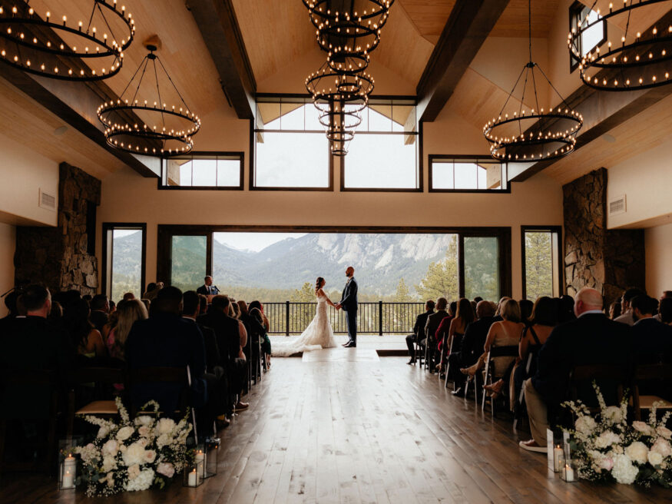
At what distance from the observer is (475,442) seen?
13.8 ft

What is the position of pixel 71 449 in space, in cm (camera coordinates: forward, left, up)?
(320, 157, -117)

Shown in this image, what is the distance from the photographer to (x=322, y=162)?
11623mm

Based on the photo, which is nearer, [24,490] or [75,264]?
[24,490]

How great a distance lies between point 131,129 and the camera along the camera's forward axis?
712 centimetres

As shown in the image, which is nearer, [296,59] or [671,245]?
[671,245]

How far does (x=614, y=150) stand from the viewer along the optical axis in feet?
29.3

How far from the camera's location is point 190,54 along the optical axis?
923 centimetres

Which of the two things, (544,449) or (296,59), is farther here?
(296,59)

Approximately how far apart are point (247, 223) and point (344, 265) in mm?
28533

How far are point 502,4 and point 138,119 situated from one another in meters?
6.34

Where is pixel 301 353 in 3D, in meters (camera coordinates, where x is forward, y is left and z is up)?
(10.40, 0.67, -1.98)

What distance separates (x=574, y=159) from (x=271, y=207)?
608 cm

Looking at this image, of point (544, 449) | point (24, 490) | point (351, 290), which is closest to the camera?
point (24, 490)

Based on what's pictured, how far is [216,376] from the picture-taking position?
14.6ft

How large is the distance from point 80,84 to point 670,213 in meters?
8.77

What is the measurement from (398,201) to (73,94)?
21.4ft

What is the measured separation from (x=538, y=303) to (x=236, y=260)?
1392 inches

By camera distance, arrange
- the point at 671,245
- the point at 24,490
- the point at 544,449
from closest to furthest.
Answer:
the point at 24,490 → the point at 544,449 → the point at 671,245

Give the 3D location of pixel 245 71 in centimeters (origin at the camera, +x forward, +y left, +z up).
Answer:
(1004, 170, 338)

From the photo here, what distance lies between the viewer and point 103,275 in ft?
37.1

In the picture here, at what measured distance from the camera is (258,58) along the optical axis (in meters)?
10.6

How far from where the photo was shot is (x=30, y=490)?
125 inches
